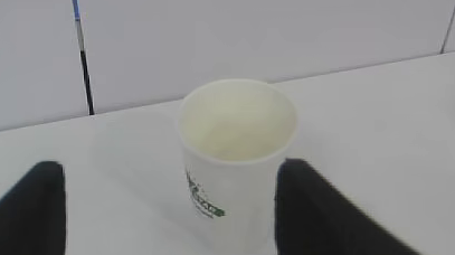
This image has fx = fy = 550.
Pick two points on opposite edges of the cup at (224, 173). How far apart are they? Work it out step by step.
Actual span ≈ 11.3 cm
Edge pixels: (212, 228), (246, 79)
Span in the image = sqrt((246 - 212)^2 + (228 - 79)^2) = 153 px
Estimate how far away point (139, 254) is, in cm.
43.0
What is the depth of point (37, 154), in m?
0.524
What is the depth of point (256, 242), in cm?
42.1
